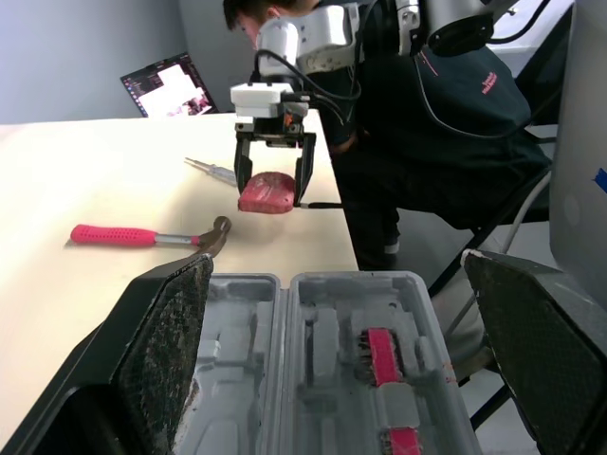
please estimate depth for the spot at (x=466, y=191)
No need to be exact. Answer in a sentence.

The estimated depth of the spot at (x=466, y=191) from the camera is 35 in.

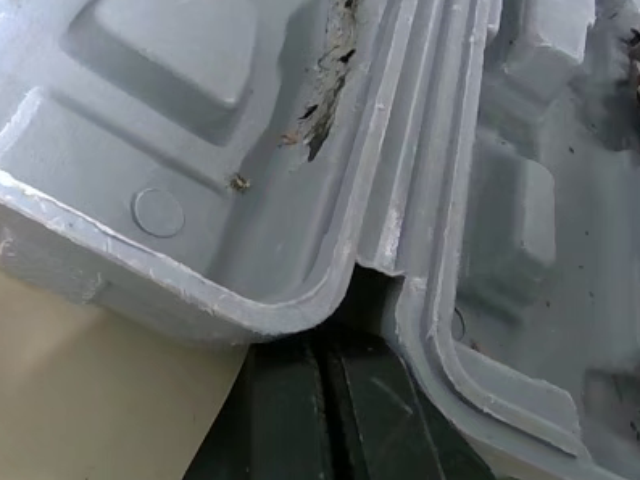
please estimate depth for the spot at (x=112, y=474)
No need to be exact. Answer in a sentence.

The estimated depth of the spot at (x=112, y=474) from the camera is 3 in.

